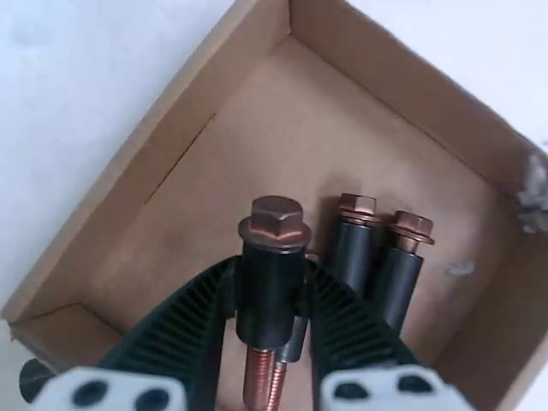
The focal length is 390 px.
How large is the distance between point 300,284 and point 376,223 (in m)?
0.059

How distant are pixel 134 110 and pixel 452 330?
0.181m

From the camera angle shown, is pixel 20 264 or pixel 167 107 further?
pixel 20 264

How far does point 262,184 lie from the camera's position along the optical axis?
0.177m

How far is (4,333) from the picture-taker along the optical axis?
17.8cm

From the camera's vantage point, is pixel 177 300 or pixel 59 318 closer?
pixel 177 300

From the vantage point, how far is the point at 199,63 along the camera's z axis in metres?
0.135

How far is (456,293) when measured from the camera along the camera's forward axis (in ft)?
0.588

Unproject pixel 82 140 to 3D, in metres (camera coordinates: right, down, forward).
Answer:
(-0.095, -0.031, 0.185)

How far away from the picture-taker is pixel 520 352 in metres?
0.142

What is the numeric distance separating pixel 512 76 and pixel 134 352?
0.632 feet

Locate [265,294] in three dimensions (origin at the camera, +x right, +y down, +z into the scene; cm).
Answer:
(-0.5, 2.8, 12.0)

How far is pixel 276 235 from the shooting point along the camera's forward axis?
0.117m

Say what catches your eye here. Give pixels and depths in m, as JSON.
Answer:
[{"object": "cardboard box", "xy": [140, 151], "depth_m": 0.136}, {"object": "black sleeve", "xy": [270, 299], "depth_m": 0.120}, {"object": "copper bolt", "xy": [274, 222], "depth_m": 0.115}]

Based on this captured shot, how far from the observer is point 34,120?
184mm

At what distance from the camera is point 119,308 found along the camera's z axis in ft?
0.570

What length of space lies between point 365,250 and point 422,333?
52 mm
